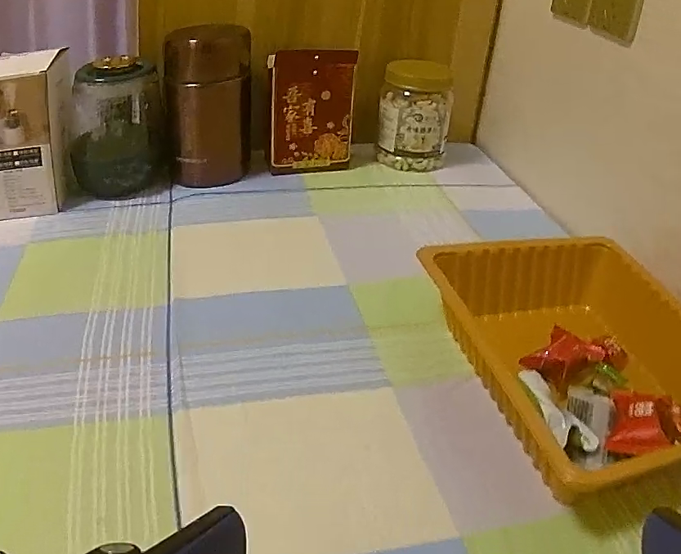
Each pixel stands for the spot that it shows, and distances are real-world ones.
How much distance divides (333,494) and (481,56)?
70.9 centimetres

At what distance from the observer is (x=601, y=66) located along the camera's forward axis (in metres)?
0.623

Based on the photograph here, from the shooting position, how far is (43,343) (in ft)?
1.648

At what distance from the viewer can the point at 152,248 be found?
642 millimetres

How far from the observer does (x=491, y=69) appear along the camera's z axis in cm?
87.1

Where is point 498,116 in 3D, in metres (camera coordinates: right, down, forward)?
(0.225, -0.242, 0.867)

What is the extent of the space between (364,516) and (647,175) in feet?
1.451

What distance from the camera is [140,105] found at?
2.296 feet

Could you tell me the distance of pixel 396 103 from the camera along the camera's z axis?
79.1cm

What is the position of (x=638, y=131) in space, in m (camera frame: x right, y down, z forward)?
(0.303, -0.162, 0.574)

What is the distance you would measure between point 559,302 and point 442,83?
1.193 ft

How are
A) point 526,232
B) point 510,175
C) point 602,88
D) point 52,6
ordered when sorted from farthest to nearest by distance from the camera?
point 52,6, point 510,175, point 526,232, point 602,88

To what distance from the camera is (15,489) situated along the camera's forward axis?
0.369 meters

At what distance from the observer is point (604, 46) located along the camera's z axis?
0.611 m

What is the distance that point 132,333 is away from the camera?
1.714 feet

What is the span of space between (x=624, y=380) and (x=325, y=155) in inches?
19.13

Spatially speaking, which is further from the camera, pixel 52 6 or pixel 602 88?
pixel 52 6

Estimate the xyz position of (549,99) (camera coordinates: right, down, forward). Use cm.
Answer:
(25.8, -23.4, 73.0)

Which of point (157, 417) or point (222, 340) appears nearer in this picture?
point (157, 417)

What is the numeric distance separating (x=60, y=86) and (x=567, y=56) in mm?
612

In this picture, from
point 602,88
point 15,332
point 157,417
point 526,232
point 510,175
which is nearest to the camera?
point 157,417

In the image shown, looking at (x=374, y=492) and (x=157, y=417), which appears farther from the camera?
(x=157, y=417)

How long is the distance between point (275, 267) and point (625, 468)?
1.299ft
